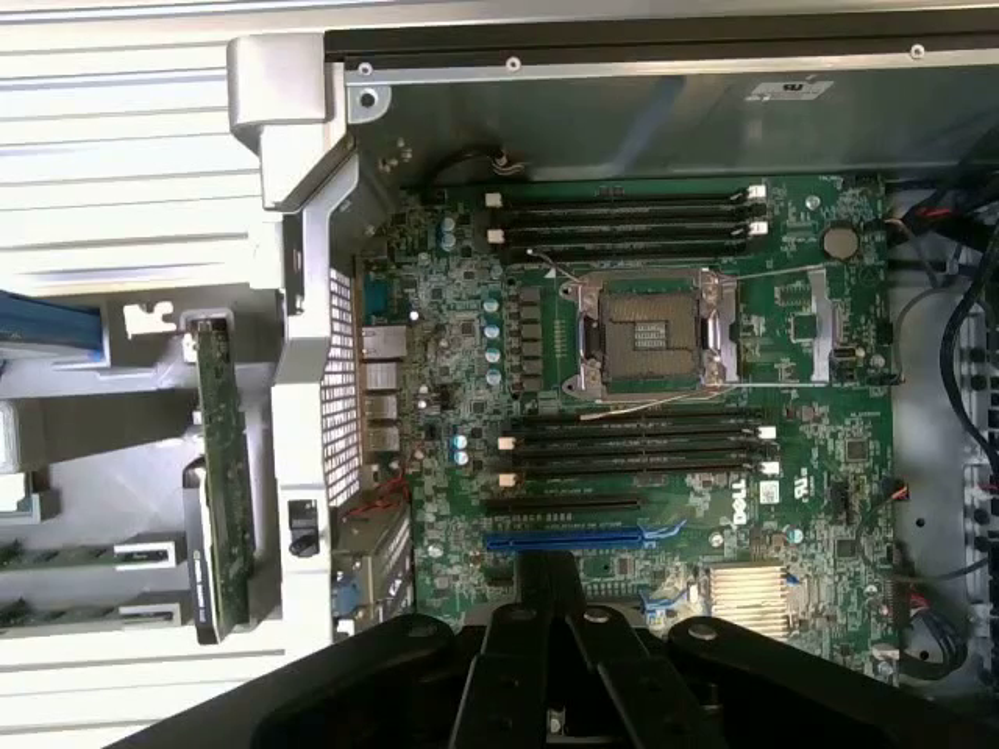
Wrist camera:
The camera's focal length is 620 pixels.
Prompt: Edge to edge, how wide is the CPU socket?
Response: 8.6 cm.

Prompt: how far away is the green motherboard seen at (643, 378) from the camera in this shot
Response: 35.7 cm.

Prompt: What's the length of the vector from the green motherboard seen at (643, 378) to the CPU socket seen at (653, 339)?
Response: 2.3 cm.

